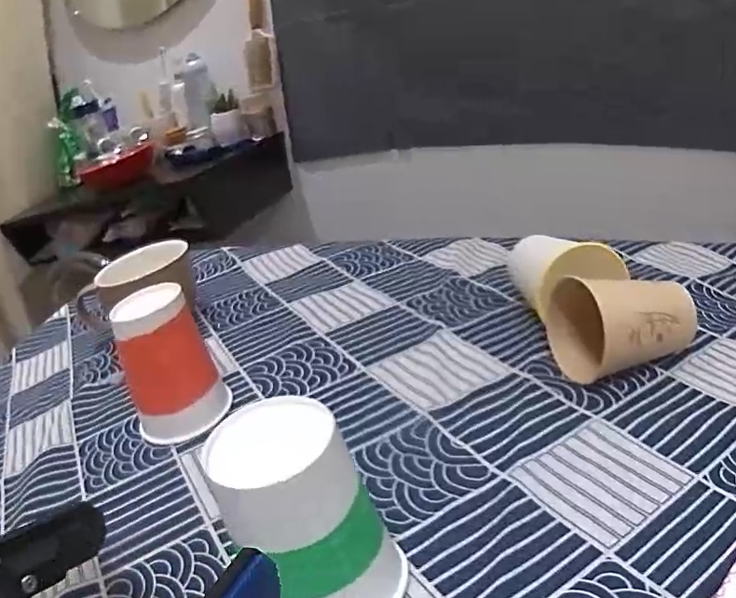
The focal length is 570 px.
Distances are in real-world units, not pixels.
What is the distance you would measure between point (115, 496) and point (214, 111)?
1.051m

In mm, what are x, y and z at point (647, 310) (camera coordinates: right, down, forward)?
(174, 4, 330)

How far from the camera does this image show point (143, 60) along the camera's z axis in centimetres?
122.9

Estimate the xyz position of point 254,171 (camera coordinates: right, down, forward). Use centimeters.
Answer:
(-23.8, -26.2, 114.7)

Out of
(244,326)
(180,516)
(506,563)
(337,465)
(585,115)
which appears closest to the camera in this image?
(337,465)

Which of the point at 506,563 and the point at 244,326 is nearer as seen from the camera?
the point at 506,563

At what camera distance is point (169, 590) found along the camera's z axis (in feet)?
0.843

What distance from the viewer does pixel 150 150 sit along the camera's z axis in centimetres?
111.5

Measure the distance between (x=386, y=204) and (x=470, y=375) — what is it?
867mm

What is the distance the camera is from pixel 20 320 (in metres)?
1.205

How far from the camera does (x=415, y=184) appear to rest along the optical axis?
3.840ft

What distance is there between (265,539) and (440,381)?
0.209 meters

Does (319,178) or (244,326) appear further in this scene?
(319,178)

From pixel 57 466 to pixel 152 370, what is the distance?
0.380ft

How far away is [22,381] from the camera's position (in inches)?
20.37

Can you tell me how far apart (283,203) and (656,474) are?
1.132 metres

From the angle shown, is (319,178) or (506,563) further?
(319,178)

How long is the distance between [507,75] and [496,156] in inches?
6.42

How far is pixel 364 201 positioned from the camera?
48.31 inches

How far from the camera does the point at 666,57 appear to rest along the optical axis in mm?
882

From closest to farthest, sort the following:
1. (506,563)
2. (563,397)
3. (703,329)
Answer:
(506,563) < (563,397) < (703,329)

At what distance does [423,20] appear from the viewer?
3.337 feet

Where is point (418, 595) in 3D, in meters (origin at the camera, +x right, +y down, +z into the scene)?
(0.019, 0.132, 0.232)
